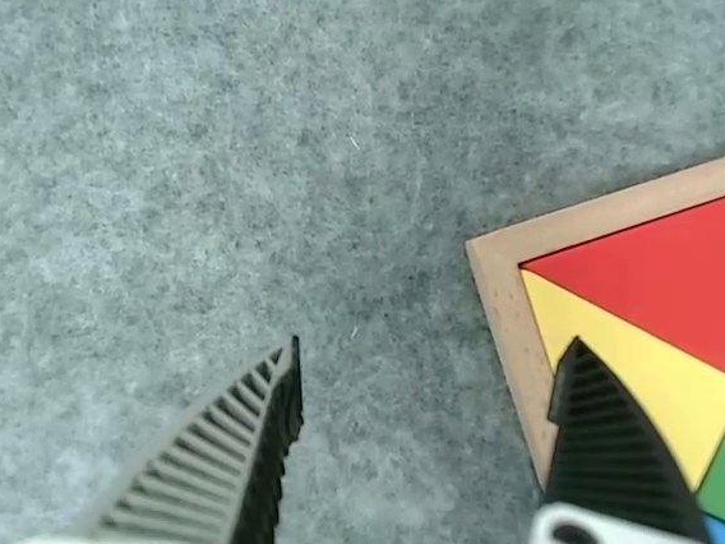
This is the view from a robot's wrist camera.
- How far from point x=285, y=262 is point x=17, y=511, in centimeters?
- 8.8 cm
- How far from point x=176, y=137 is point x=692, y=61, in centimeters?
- 13.4 cm
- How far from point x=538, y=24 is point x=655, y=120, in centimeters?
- 3.9 cm
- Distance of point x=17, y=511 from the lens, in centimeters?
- 13.9 cm
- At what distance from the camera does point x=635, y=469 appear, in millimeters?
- 86 mm
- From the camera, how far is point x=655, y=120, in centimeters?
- 15.3 cm
